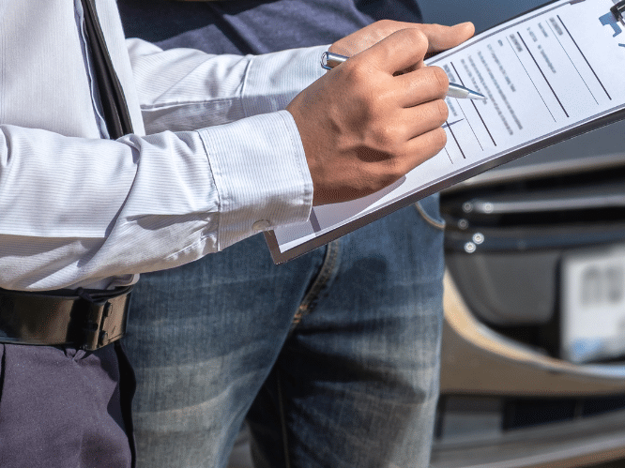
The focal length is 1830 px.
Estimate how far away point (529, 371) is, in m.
2.349
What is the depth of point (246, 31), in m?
1.607
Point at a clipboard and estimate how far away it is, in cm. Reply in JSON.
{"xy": [528, 97], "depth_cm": 142.2}
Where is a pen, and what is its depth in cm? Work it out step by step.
Position in the image: (449, 87)
Endpoints: (322, 56), (488, 98)
Size in the image = √((488 - 322)² + (98 - 56)²) = 171 px
Actual size ≈ 13.4 cm
Depth = focal length × actual size / size in the image = 1830 × 13.4 / 171 = 143.4 cm
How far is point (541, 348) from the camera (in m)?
2.366
